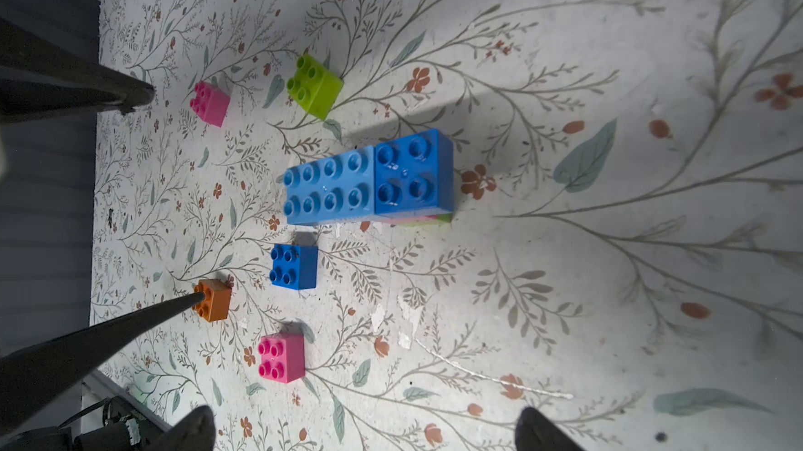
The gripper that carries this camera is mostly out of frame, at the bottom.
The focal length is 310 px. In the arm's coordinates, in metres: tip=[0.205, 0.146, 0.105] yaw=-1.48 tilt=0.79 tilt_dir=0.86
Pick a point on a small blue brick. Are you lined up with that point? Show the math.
Small blue brick: pixel (294, 266)
Spot straight below the gripper: (469, 355)
Gap right in the picture ≈ -0.126 m
Gap up in the picture ≈ 0.048 m
Picture right, in the arm's axes = (cos(yaw), sin(yaw)) = (cos(-1.48), sin(-1.48)) = (0.091, -0.996)
Picture up, in the arm's axes = (-sin(yaw), cos(yaw)) = (0.996, 0.091)
Move = gap right × picture right + gap up × picture up = -0.126 × (0.091, -0.996) + 0.048 × (0.996, 0.091) = (0.036, 0.130) m
Goal = tip + move = (0.205, 0.146) + (0.036, 0.130) = (0.241, 0.276) m
Length of the move = √(0.036² + 0.130²) = 0.135 m
Lined up (within 0.02 m)? 0.135 ≥ 0.02, so no
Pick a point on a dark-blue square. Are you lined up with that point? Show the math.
Dark-blue square: pixel (412, 170)
Spot straight below the gripper: (469, 355)
Gap right in the picture ≈ -0.005 m
Gap up in the picture ≈ 0.085 m
Picture right, in the arm's axes = (cos(yaw), sin(yaw)) = (cos(-1.48), sin(-1.48)) = (0.091, -0.996)
Picture up, in the arm's axes = (-sin(yaw), cos(yaw)) = (0.996, 0.091)
Move = gap right × picture right + gap up × picture up = -0.005 × (0.091, -0.996) + 0.085 × (0.996, 0.091) = (0.084, 0.013) m
Goal = tip + move = (0.205, 0.146) + (0.084, 0.013) = (0.289, 0.159) m
Length of the move = √(0.084² + 0.013²) = 0.085 m
Lined up (within 0.02 m)? 0.085 ≥ 0.02, so no
